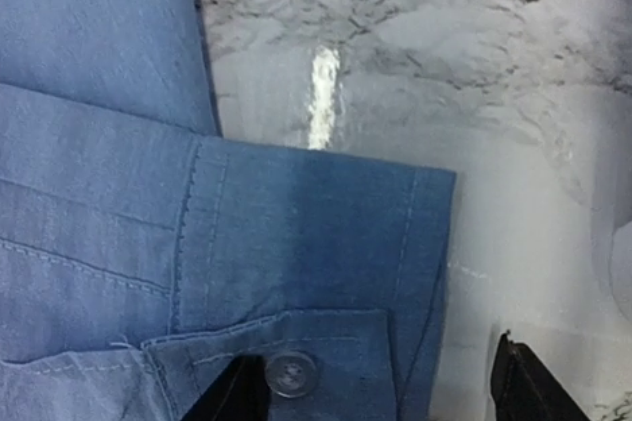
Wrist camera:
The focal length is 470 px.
Q1. In gripper terms, how much left/right and up/down until the tool tip points at the blue fabric seen at (131, 250)? Reply in plain English.
A1. 0.05 m to the left and 0.02 m up.

